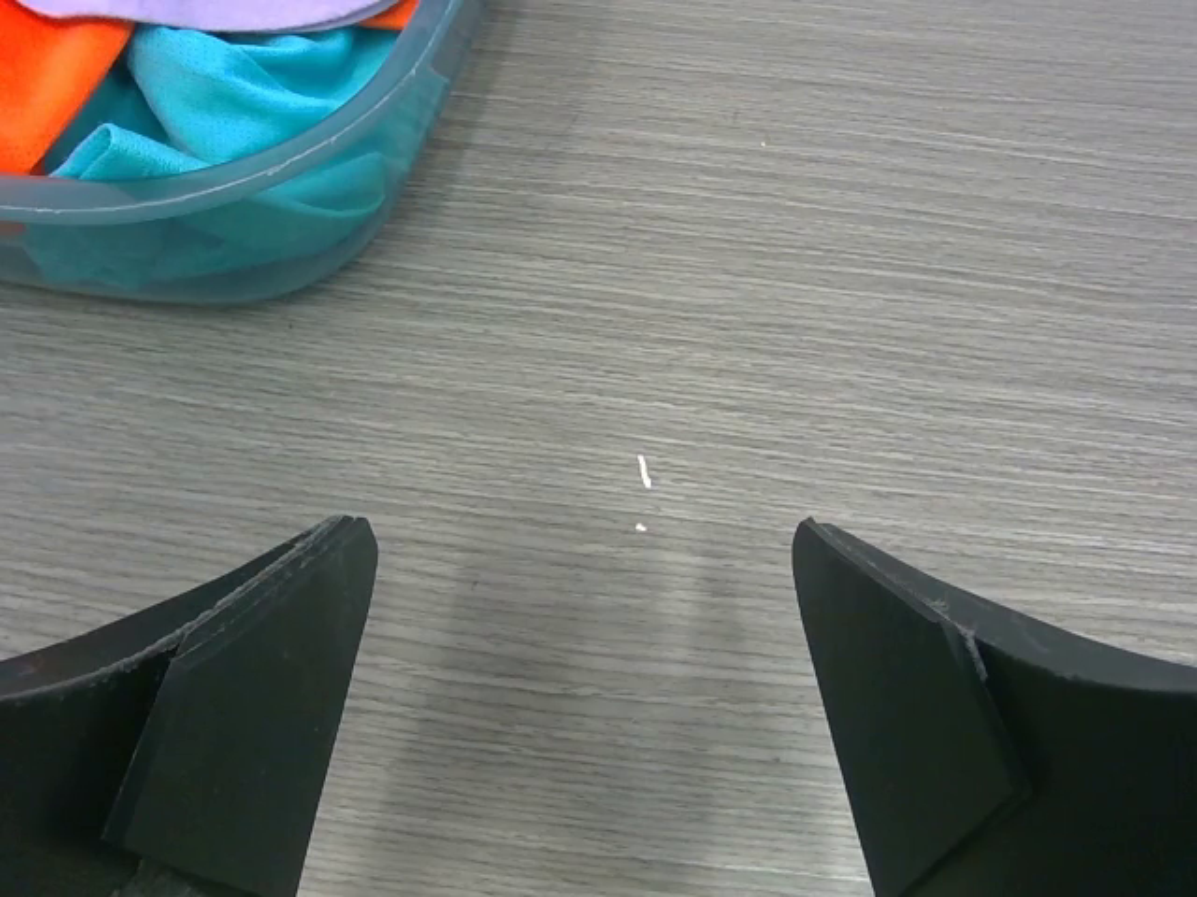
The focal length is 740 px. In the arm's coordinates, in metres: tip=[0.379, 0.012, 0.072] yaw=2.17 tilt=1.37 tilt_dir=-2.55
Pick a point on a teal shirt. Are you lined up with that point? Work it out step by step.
Teal shirt: at (208, 94)
Spot straight below the gripper: (583, 618)
Gap right in the image ≈ -0.099 m
Gap up in the image ≈ 0.120 m
Image right, in the arm's axes = (cos(yaw), sin(yaw)) = (cos(2.17), sin(2.17)) = (-0.564, 0.826)
Image up, in the arm's axes = (-sin(yaw), cos(yaw)) = (-0.826, -0.564)
Move = gap right * image right + gap up * image up = -0.099 * (-0.564, 0.826) + 0.120 * (-0.826, -0.564) = (-0.043, -0.149) m
New position = tip + move = (0.379, 0.012) + (-0.043, -0.149) = (0.336, -0.137) m
Length of the move = sqrt((-0.043)^2 + (-0.149)^2) = 0.155 m
Lined up (within 0.02 m)? 0.155 >= 0.02, so no
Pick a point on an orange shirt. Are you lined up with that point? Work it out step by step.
Orange shirt: at (53, 85)
Spot straight below the gripper: (583, 618)
Gap right in the image ≈ -0.127 m
Gap up in the image ≈ 0.108 m
Image right, in the arm's axes = (cos(yaw), sin(yaw)) = (cos(2.17), sin(2.17)) = (-0.564, 0.826)
Image up, in the arm's axes = (-sin(yaw), cos(yaw)) = (-0.826, -0.564)
Move = gap right * image right + gap up * image up = -0.127 * (-0.564, 0.826) + 0.108 * (-0.826, -0.564) = (-0.018, -0.166) m
New position = tip + move = (0.379, 0.012) + (-0.018, -0.166) = (0.361, -0.154) m
Length of the move = sqrt((-0.018)^2 + (-0.166)^2) = 0.167 m
Lined up (within 0.02 m)? 0.167 >= 0.02, so no
